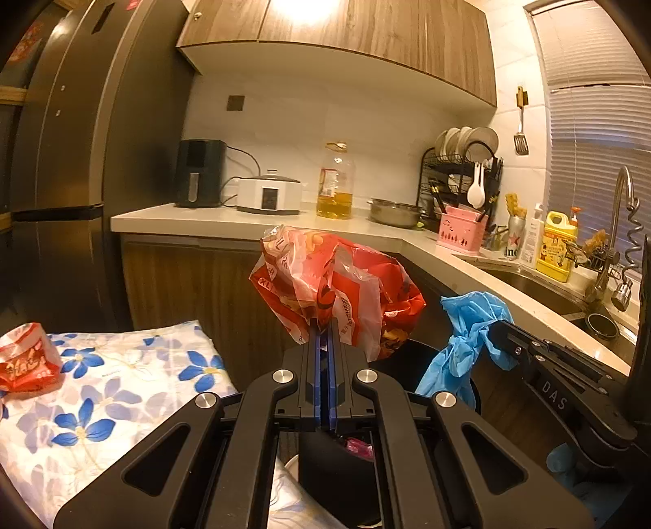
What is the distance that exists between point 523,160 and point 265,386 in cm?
124.0

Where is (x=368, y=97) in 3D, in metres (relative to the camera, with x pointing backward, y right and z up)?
(-1.131, 0.241, 0.919)

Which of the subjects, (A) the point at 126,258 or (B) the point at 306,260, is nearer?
(B) the point at 306,260

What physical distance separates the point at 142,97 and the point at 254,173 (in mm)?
690

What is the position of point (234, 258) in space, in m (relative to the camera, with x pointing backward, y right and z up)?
(-0.742, -0.273, 0.024)

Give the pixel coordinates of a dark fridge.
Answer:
(73, 162)

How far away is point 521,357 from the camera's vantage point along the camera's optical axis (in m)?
0.12

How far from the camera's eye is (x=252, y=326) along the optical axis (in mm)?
819

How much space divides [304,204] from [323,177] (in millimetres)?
225

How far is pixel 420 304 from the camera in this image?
15.0 centimetres

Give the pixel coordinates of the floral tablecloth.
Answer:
(121, 390)

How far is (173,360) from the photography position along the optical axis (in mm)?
346

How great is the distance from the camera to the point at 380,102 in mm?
1147

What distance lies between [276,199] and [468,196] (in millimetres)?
777

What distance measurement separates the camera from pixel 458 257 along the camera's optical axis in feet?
2.21

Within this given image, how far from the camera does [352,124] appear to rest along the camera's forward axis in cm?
117.2

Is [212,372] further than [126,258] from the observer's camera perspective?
No

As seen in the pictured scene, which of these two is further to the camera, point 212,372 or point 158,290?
point 158,290

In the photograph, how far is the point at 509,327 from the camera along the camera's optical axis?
143 millimetres

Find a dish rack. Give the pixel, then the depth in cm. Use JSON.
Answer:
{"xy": [464, 171], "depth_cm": 92.7}
